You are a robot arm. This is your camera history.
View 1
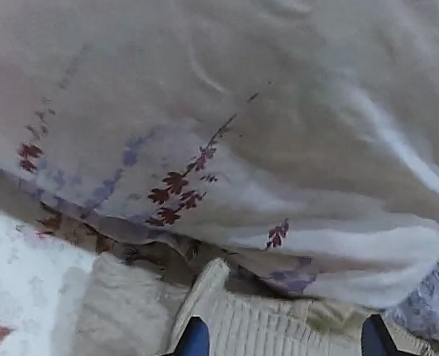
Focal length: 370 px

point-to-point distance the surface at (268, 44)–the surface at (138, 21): 1.7 inches
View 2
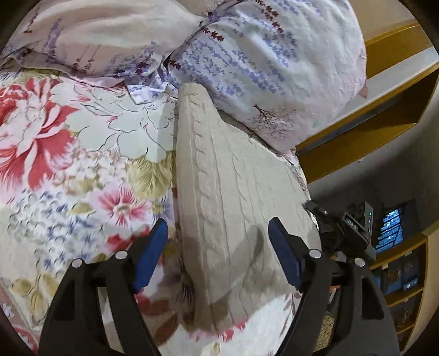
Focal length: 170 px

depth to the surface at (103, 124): 4.4 inches
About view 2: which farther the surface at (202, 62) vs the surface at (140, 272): the surface at (202, 62)
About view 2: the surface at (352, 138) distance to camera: 47.1 inches
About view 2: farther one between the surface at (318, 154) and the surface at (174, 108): the surface at (318, 154)
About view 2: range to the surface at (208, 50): 6.6 inches
